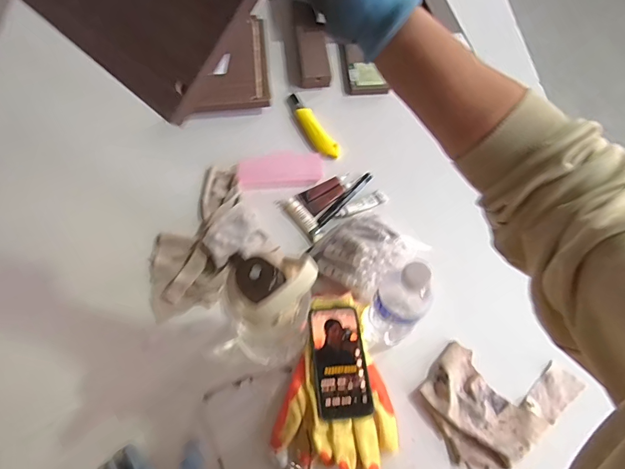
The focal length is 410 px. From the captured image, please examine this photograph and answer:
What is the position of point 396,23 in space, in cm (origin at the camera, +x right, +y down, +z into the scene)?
(6.3, -16.1, 31.8)

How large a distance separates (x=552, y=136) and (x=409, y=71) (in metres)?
0.118

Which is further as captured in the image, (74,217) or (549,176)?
(74,217)

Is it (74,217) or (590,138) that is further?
(74,217)

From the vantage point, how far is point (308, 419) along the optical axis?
0.565 m

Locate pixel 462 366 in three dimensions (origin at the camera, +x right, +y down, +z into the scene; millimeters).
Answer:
(223, 197, 625)

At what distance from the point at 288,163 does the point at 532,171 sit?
524mm

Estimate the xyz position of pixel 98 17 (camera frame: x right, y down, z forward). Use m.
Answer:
(-0.198, -0.201, 0.369)

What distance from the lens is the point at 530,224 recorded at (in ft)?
1.074

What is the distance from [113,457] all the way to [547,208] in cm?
59.6

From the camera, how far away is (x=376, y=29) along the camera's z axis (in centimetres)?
32.7

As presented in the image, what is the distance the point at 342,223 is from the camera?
70.4 cm

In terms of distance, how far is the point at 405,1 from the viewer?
1.016 feet

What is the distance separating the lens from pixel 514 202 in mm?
335

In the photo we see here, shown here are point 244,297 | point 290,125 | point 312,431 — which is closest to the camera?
point 244,297

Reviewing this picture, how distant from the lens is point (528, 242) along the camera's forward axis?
0.331 meters

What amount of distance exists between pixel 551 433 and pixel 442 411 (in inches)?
5.68

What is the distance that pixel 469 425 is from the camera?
0.586 m

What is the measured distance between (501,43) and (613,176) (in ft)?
2.810

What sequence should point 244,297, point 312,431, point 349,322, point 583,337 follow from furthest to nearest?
point 349,322
point 312,431
point 244,297
point 583,337

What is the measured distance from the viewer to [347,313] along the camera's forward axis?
0.636 m

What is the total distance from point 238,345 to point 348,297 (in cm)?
18.5
